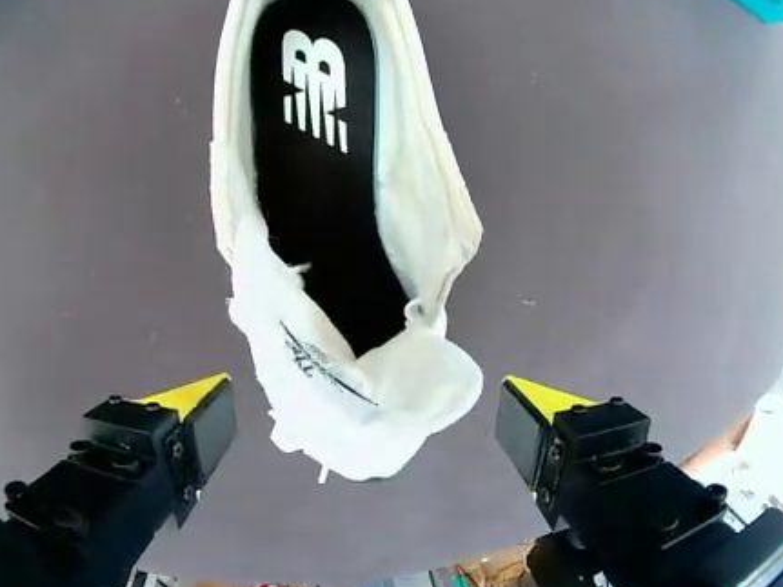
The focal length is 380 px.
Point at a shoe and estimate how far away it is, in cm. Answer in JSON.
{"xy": [347, 224], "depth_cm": 18.2}
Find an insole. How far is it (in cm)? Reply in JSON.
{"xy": [311, 64], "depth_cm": 16.0}
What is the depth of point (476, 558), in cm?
32.9
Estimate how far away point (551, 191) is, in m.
0.23
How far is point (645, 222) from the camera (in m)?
0.25
